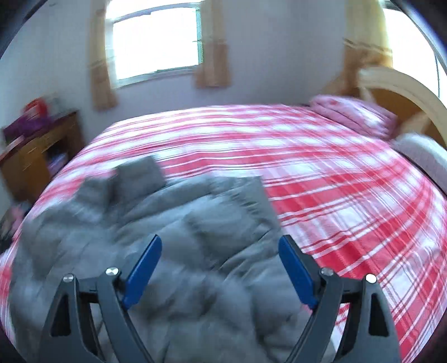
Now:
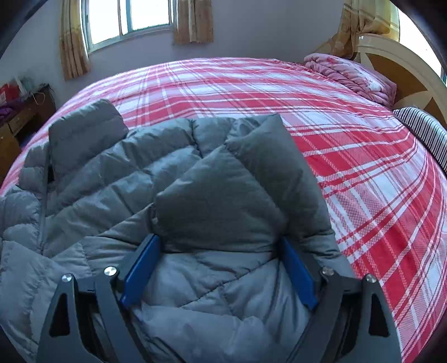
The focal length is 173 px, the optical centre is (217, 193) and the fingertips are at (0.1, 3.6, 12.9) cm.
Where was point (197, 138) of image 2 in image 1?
[211, 190]
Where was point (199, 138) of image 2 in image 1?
[212, 190]
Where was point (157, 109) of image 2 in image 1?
[184, 162]
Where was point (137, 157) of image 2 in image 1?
[174, 198]
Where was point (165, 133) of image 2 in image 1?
[192, 186]
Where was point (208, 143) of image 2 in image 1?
[218, 193]
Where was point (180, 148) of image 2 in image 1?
[201, 196]
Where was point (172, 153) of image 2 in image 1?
[195, 198]
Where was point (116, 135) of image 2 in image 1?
[160, 183]
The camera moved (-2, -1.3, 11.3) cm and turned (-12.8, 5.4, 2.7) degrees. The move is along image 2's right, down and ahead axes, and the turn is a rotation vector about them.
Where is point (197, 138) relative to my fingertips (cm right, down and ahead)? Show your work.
Match in image 1: (211, 190)
Lens distortion: too large to triangulate
Depth by eye ≈ 15.7 cm
Right of the camera ≈ -2.0 cm
Down from the camera ≈ -5.3 cm
From the fingertips = (right, down, depth) - fingertips = (-2.0, -5.3, 15.7) - (0.1, 3.6, 12.9) = (-2.1, -8.9, 2.8) cm
Between the fingers? no
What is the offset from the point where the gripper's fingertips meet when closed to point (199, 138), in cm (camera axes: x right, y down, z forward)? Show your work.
Match in image 1: (212, 190)
Lens distortion: too large to triangulate
Depth by eye ≈ 15.6 cm
Right of the camera ≈ -1.8 cm
Down from the camera ≈ -5.2 cm
From the fingertips = (right, down, depth) - fingertips = (-1.8, -5.2, 15.6) - (0.1, 3.6, 12.9) = (-1.9, -8.8, 2.7) cm
Between the fingers? no
